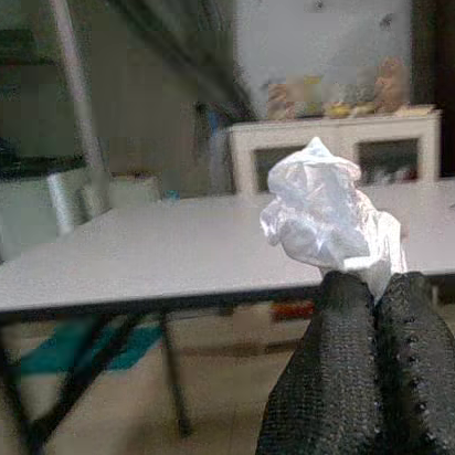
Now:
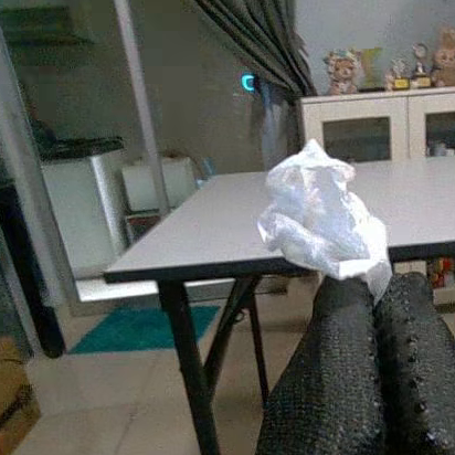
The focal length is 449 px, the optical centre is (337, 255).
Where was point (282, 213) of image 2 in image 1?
moved
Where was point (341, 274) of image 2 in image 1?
moved
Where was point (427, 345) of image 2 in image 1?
on the gripper
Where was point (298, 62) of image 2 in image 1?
[239, 88]
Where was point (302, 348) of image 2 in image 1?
on the gripper
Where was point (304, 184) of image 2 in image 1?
moved
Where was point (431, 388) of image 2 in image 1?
on the gripper
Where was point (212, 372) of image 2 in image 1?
[71, 405]
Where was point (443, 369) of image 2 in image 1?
on the gripper
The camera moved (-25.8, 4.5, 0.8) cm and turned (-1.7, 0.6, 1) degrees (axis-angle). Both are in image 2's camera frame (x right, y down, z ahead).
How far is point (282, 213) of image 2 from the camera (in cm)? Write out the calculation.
In image 1: it moved, so can't triangulate
Estimated depth ≈ 9.6 cm
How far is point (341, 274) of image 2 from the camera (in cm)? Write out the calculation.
In image 1: it moved, so can't triangulate
Estimated depth ≈ 8.5 cm
